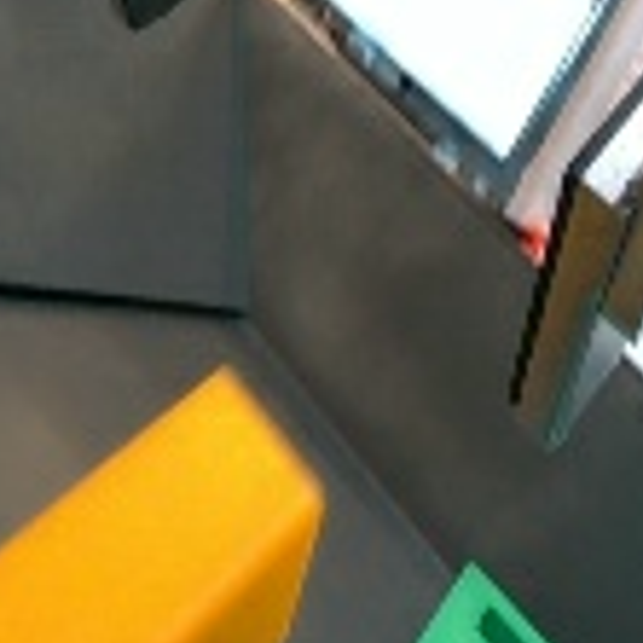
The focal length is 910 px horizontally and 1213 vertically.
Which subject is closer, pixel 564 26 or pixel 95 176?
pixel 95 176

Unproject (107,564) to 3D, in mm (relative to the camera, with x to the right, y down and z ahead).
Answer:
(-38, 32, 158)

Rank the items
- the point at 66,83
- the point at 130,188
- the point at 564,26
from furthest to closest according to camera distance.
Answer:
the point at 564,26 → the point at 130,188 → the point at 66,83

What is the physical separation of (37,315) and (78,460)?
0.287 ft

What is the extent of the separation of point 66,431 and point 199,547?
0.848 feet

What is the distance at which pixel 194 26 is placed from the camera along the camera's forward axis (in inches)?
24.69

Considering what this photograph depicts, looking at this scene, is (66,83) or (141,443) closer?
(141,443)

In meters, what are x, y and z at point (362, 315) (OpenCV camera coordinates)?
(0.027, -0.003, 0.619)

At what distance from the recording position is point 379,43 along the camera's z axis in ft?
8.190

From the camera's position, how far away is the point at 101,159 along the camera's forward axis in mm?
520

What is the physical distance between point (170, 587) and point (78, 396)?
28.7cm

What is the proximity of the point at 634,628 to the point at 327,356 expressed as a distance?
0.232 meters

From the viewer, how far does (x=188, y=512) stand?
167 mm

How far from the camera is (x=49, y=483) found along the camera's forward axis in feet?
1.214

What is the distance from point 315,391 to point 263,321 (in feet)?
0.183

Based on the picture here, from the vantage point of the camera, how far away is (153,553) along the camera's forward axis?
0.161 m

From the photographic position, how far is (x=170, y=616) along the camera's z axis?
6.13 inches

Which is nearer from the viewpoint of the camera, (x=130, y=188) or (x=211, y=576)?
(x=211, y=576)

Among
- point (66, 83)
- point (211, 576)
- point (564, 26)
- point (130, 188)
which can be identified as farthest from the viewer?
point (564, 26)

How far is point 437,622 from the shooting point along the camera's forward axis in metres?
0.388

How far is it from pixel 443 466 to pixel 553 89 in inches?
71.69

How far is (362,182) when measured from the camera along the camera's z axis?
2.083 feet

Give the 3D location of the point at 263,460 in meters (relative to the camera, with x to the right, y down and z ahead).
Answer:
(-0.011, 0.020, 0.176)
